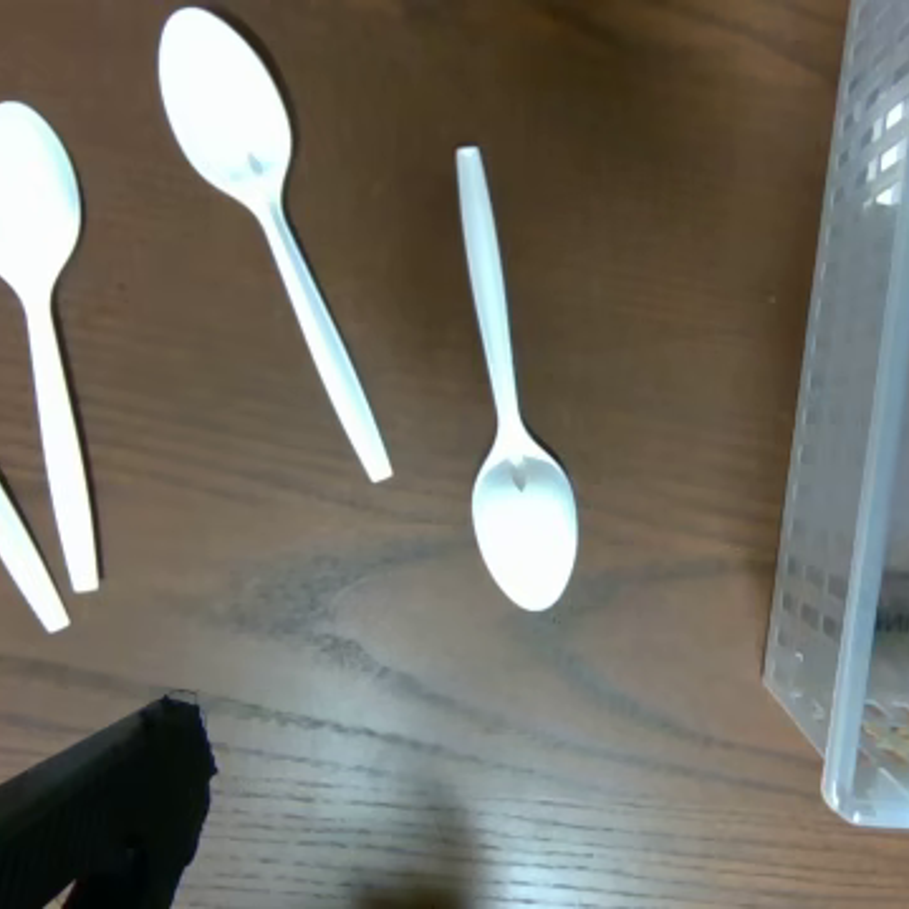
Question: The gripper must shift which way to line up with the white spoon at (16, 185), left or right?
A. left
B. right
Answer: A

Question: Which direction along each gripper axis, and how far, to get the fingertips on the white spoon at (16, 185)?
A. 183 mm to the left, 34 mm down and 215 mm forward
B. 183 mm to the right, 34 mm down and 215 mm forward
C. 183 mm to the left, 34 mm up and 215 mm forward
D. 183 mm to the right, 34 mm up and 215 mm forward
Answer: C

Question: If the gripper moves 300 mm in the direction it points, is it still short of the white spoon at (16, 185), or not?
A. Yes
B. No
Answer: B

